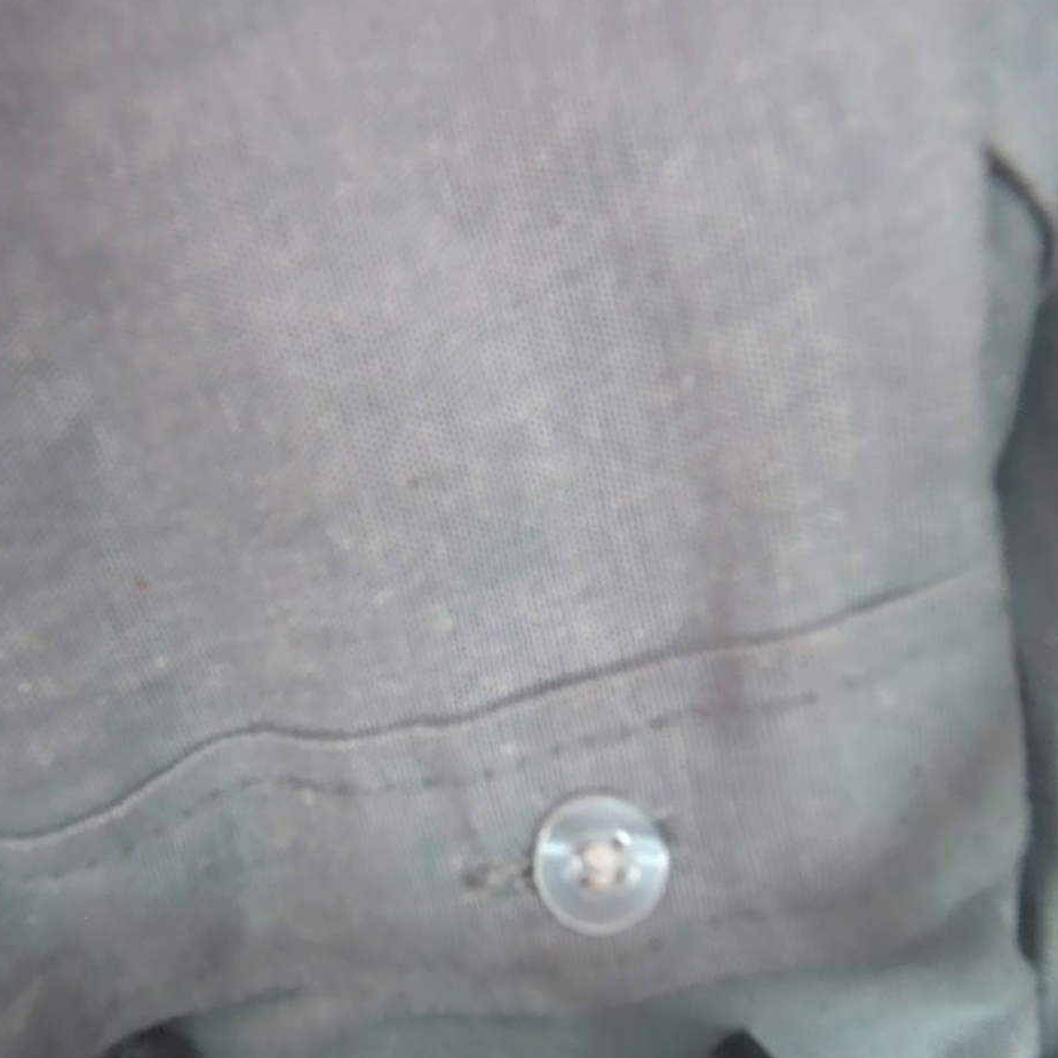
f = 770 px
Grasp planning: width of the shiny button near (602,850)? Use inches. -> Approx. 0.5 in
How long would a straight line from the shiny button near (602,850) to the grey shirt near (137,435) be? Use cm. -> Approx. 5.8 cm
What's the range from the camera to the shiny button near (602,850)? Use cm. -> Approx. 7.8 cm
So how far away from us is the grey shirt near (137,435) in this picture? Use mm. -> Approx. 71 mm
